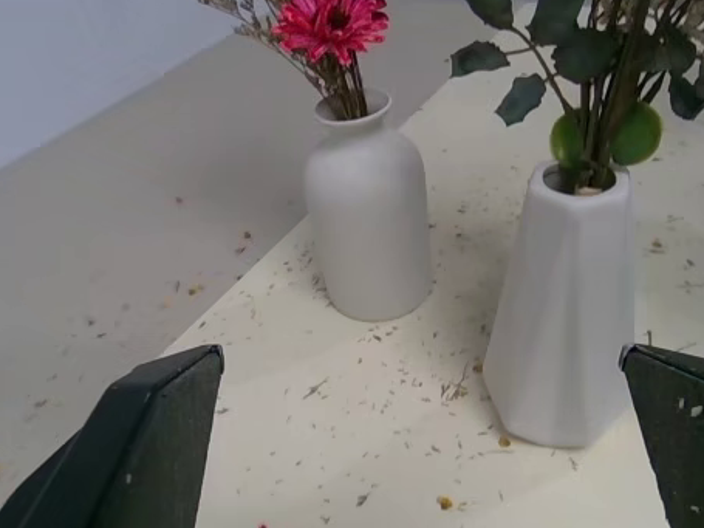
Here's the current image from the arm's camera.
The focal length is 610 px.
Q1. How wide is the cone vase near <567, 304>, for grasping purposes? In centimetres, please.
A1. 6.0 centimetres

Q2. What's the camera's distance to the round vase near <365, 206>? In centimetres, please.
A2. 34.9 centimetres

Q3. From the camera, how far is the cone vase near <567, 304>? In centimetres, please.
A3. 25.6 centimetres

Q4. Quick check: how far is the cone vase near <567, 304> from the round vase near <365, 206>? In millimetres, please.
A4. 138 millimetres

